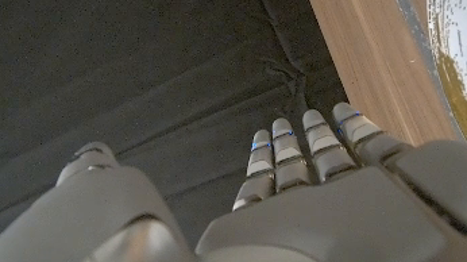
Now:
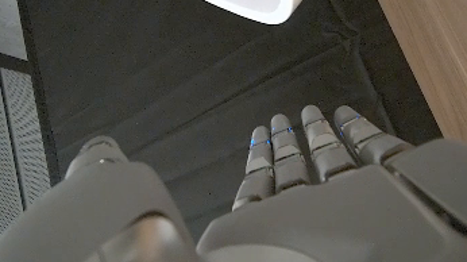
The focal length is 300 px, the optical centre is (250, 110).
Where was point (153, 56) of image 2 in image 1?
[69, 76]
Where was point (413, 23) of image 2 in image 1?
[361, 75]
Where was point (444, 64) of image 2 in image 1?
[391, 125]
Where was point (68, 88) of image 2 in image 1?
out of view
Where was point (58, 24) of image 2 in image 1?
out of view
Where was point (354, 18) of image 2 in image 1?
[301, 58]
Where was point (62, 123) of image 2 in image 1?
out of view
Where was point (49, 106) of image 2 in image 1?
out of view
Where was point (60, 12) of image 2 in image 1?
out of view
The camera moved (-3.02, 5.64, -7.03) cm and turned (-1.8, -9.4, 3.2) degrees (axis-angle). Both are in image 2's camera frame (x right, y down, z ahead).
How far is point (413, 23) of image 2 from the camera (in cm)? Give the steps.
Same point in image 1: (361, 75)
Lens distortion: small, but non-square pixels can throw off triangulation
Estimated depth ≈ 48.2 cm
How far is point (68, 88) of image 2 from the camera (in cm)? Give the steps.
Same point in image 1: out of view, so can't triangulate
Estimated depth ≈ 78.5 cm
